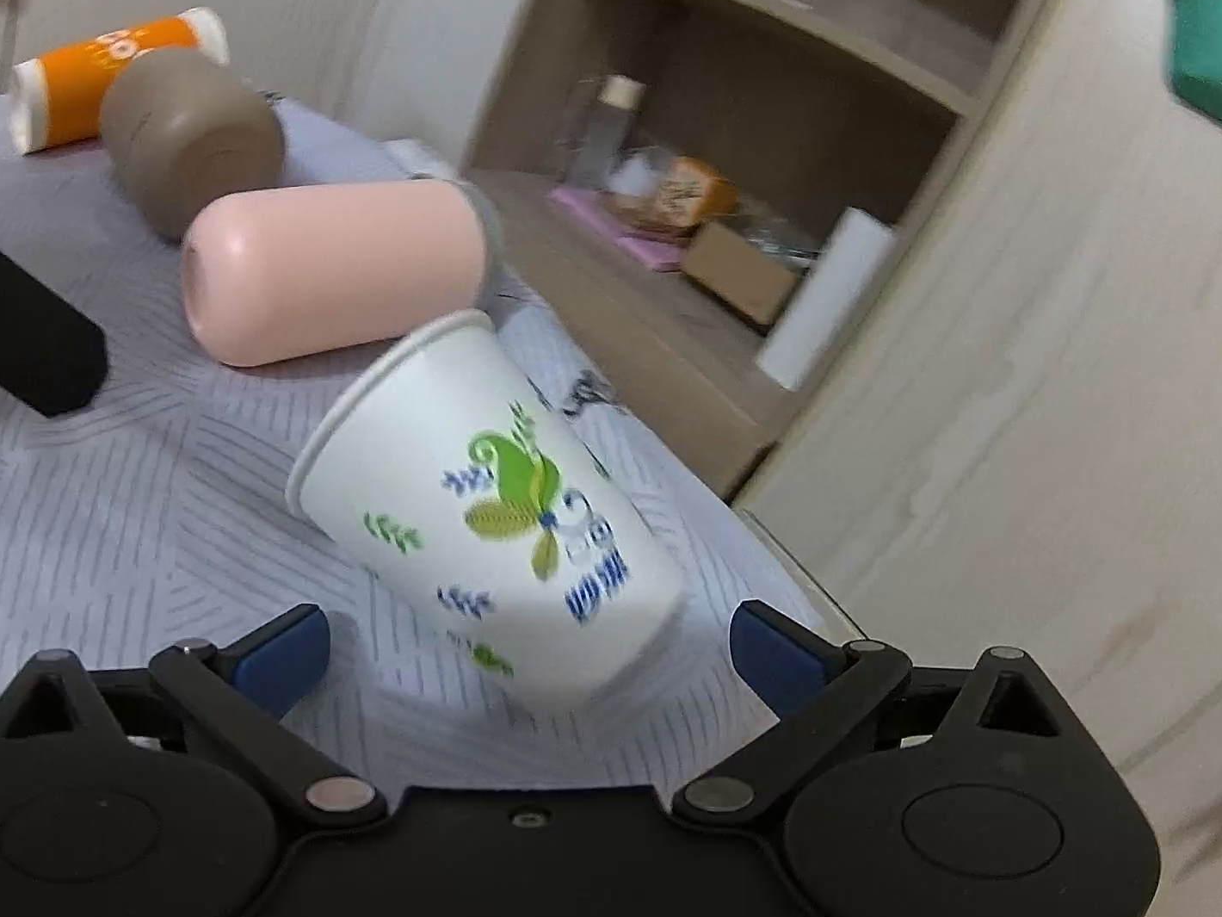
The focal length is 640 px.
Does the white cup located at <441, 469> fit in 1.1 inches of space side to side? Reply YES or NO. NO
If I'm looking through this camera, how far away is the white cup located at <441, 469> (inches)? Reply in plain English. That's 5.0 inches.
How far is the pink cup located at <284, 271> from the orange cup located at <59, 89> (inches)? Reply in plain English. Straight line: 9.8 inches.
